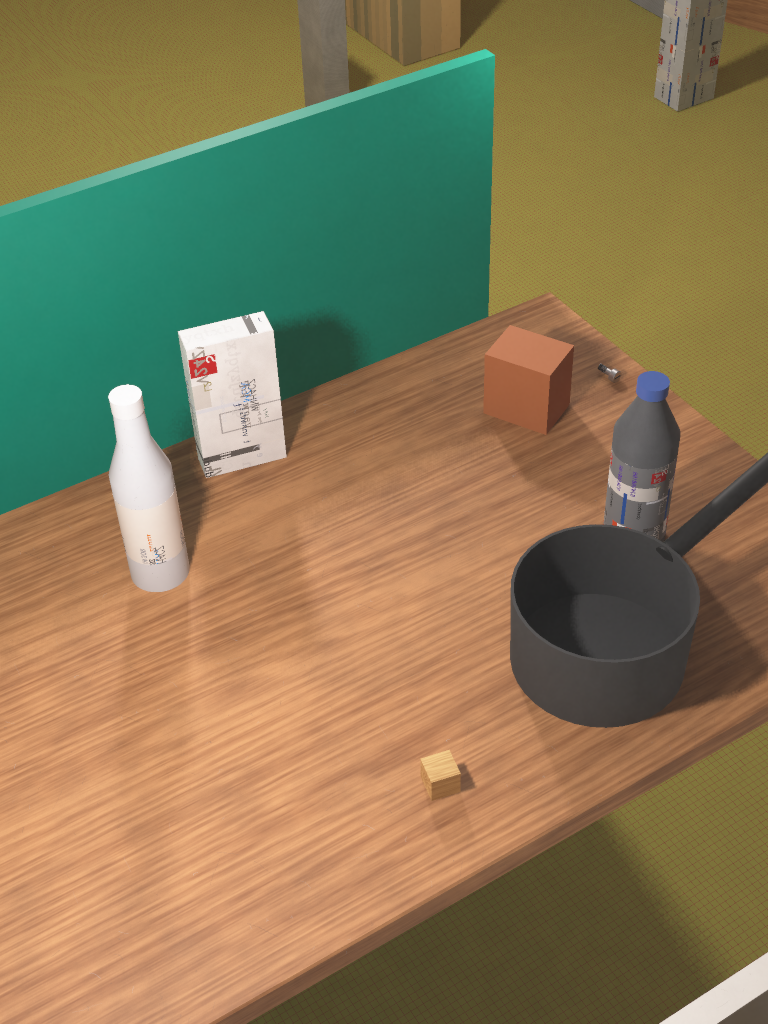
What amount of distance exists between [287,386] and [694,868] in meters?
0.939

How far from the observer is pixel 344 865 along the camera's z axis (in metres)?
1.208

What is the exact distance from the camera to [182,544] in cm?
142.6

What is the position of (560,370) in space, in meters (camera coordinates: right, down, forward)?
(0.192, -0.154, 1.562)

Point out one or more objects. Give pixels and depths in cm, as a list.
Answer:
- bottle (145, 498): 135.2 cm
- block (528, 379): 155.7 cm

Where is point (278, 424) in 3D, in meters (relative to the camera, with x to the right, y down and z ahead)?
(-0.114, -0.094, 1.545)

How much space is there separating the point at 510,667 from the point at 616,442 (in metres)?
0.238

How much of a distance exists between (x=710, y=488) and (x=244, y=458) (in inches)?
19.76

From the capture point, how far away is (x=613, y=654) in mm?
1360

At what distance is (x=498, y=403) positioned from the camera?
160.4 cm

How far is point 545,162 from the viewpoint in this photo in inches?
140.09

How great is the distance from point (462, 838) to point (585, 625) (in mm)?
268

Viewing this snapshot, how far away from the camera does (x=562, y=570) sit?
1387 mm

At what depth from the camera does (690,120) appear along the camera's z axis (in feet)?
12.092

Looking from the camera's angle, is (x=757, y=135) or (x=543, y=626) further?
(x=757, y=135)

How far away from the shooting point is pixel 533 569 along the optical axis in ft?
4.454

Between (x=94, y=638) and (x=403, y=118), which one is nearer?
(x=94, y=638)

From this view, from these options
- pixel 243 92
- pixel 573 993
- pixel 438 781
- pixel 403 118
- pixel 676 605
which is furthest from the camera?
pixel 243 92
